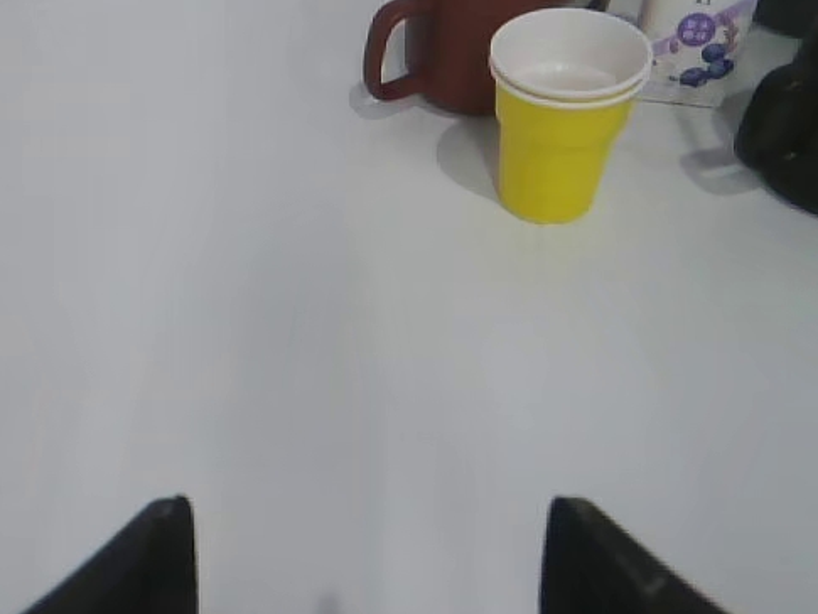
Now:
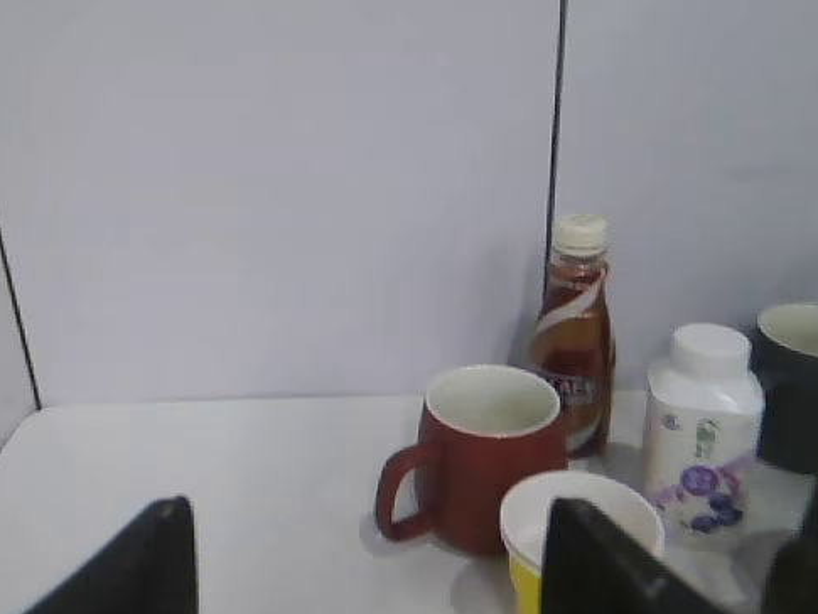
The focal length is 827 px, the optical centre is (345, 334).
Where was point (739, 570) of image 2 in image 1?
[719, 121]
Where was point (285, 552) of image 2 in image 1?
[274, 118]
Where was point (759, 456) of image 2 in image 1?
[761, 20]
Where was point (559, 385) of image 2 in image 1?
out of view
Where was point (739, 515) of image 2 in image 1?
[730, 66]
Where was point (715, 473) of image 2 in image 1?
[714, 20]
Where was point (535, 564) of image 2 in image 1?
[522, 90]
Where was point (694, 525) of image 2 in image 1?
[682, 79]
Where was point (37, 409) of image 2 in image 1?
out of view
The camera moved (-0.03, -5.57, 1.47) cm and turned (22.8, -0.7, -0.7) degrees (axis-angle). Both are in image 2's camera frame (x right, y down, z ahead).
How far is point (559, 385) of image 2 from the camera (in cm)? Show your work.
Same point in image 1: out of view, so can't triangulate
Depth ≈ 54.4 cm
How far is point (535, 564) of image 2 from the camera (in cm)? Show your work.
Same point in image 1: (522, 90)
Lens distortion: small
With the camera's turn undone = (522, 90) rotated by (-22.8, 0.7, 0.7) degrees = (527, 428)
Parallax in y = 428 - 564 = -136 px
Pixels from centre = 428 - 334 = 94 px
Depth = (focal length · move down - pixels from centre · move ahead) / parallax = (827 · (-5.57) - 94 · 1.47) / (-136) = (-4606.39 - 138.18) / (-136) = -4744.57 / (-136) = 34.9 cm
